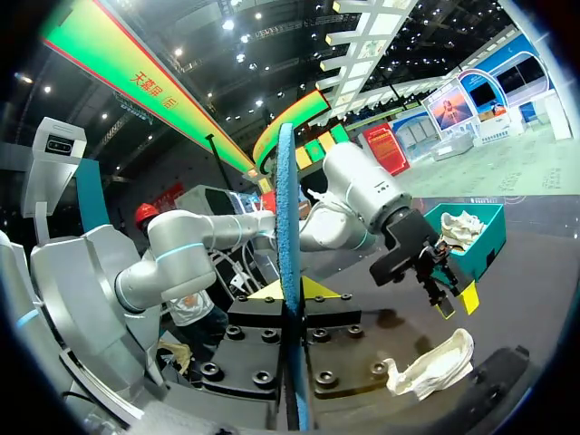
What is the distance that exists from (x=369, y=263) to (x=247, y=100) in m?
7.42

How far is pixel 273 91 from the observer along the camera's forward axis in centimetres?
650.9

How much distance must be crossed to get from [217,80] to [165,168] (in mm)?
4281

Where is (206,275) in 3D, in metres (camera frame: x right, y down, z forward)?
(-0.187, 0.144, 0.361)

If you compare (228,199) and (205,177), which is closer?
(228,199)

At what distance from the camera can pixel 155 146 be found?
5.74m

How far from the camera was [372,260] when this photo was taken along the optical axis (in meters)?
0.92

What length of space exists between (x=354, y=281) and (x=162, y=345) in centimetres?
203.8

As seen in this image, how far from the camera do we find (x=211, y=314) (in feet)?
3.90

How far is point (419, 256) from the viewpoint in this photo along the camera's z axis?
0.690ft

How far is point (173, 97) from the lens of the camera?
13.841 feet

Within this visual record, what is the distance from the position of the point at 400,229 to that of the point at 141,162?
8.86m

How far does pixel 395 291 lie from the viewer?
22.76 inches

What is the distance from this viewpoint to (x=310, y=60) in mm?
5465

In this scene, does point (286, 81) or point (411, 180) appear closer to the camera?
point (411, 180)

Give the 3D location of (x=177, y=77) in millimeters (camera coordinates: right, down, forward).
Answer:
(-3542, -3978, 4006)

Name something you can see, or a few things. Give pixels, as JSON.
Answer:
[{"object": "shoe", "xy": [431, 366]}, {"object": "insole", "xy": [287, 227]}]

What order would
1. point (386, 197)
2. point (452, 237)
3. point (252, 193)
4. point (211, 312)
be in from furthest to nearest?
point (252, 193) > point (211, 312) > point (452, 237) > point (386, 197)
